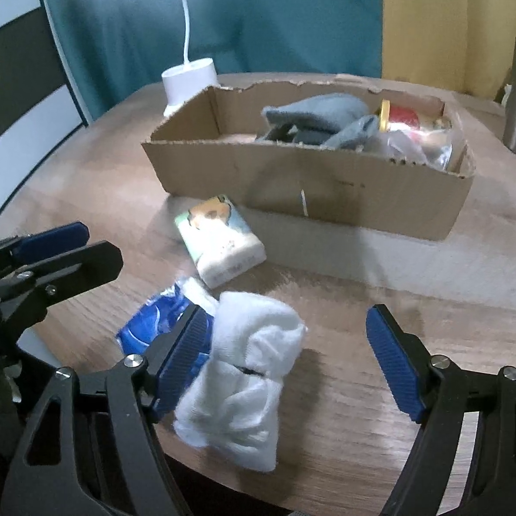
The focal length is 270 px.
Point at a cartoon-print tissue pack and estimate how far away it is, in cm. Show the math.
Position in the image: (220, 239)
Endpoints: (190, 255), (247, 223)
Size in pixels = sqrt((247 - 190)^2 + (255 - 223)^2) = 65 px
Actual size: about 4.5 cm
Distance from the camera = focal length * actual size / size in pixels = 270 * 4.5 / 65 = 18.7 cm
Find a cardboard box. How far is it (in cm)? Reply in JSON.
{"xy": [333, 194], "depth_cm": 17.8}
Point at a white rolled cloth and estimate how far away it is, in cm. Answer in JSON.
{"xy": [246, 372], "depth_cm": 11.3}
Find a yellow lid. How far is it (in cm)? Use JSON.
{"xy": [385, 116], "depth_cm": 18.9}
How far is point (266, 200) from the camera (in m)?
0.21
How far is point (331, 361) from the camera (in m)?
0.14
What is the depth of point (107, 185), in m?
0.28
